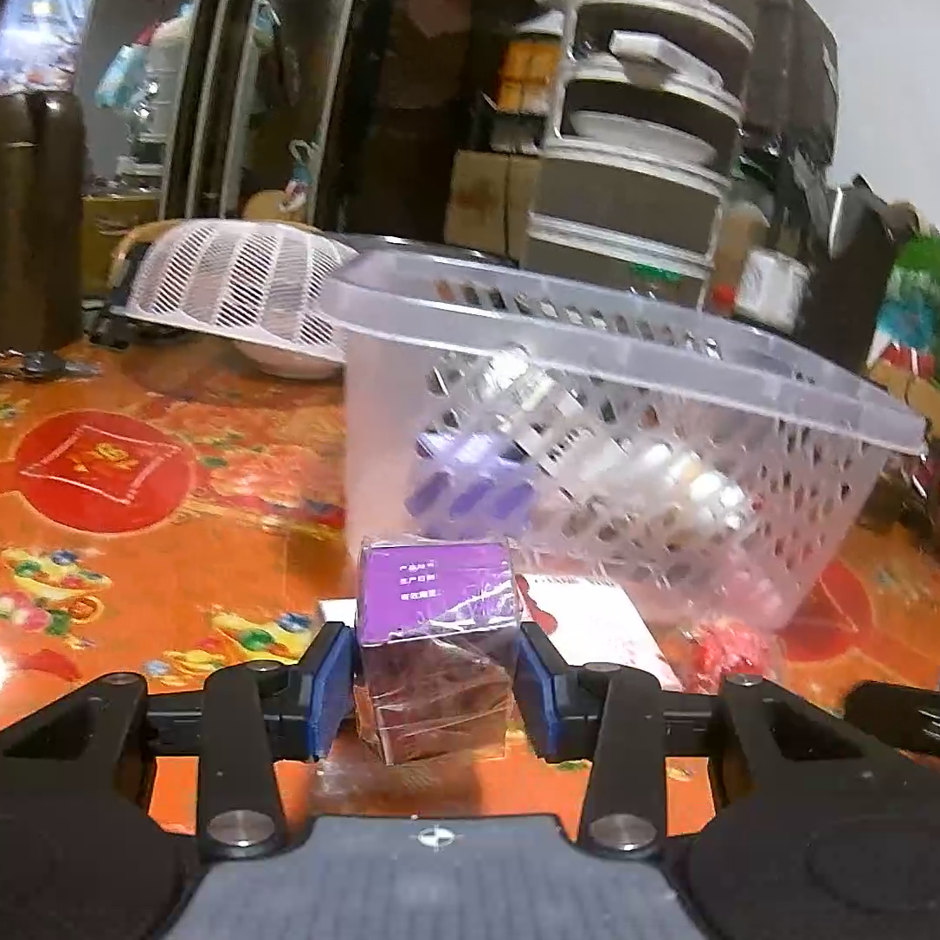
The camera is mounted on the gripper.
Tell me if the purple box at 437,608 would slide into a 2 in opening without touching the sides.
yes

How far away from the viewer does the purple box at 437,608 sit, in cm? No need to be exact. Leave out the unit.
14

